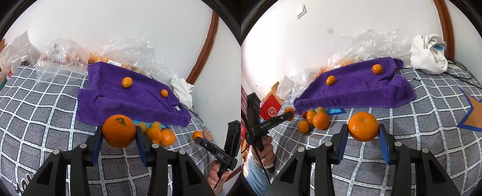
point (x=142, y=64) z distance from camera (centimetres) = 41.9
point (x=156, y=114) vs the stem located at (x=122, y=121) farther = point (x=156, y=114)
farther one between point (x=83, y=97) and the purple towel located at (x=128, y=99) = purple towel located at (x=128, y=99)
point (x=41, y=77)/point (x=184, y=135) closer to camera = point (x=41, y=77)
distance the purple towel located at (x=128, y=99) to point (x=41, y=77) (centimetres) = 24.3
